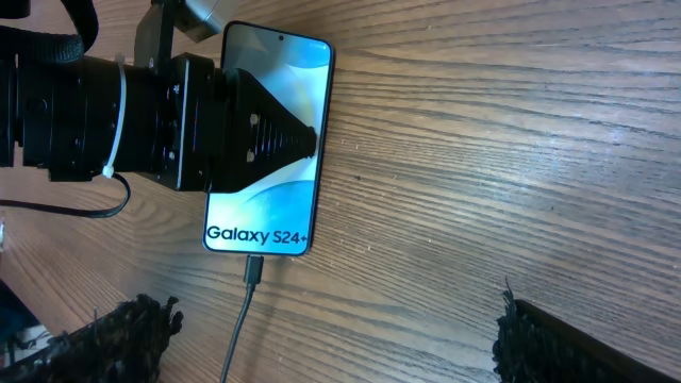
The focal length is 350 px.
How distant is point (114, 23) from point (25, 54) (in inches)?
15.02

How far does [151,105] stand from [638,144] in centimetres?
23.4

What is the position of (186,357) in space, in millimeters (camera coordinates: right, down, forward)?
(-156, 173, 354)

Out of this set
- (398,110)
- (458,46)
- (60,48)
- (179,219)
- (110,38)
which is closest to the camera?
(60,48)

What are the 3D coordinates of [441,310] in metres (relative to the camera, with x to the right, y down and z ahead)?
(0.063, 0.074, 0.211)

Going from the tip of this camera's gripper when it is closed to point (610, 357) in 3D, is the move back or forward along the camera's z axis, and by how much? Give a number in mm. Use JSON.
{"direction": "back", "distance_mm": 32}

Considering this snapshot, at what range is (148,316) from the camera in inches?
3.32

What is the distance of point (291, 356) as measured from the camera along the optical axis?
0.28 metres

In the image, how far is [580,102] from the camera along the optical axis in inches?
6.80

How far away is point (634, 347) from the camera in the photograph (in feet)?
0.53

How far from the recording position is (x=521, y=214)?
187 mm

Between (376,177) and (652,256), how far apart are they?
0.15 m

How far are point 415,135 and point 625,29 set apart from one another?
0.11 meters

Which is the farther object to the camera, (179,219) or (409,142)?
(179,219)

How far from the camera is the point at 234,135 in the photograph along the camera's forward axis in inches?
7.19

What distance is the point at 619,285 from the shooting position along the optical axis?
0.16 m

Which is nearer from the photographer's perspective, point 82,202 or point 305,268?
point 305,268

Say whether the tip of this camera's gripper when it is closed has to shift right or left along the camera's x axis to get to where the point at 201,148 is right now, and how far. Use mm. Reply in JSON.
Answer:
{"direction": "left", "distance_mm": 66}

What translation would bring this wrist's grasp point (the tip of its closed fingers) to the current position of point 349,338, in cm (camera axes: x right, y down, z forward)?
(0.9, 7.2, 15.2)

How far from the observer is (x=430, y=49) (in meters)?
0.21

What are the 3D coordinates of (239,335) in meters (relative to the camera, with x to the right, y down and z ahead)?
(-0.088, 0.131, 0.309)

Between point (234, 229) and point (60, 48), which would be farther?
point (234, 229)

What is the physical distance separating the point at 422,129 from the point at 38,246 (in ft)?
2.27

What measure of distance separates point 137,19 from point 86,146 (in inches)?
13.43

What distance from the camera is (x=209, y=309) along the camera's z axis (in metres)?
0.33

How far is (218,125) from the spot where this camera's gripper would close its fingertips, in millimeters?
121

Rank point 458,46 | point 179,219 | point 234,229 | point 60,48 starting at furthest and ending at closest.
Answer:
1. point 179,219
2. point 234,229
3. point 458,46
4. point 60,48
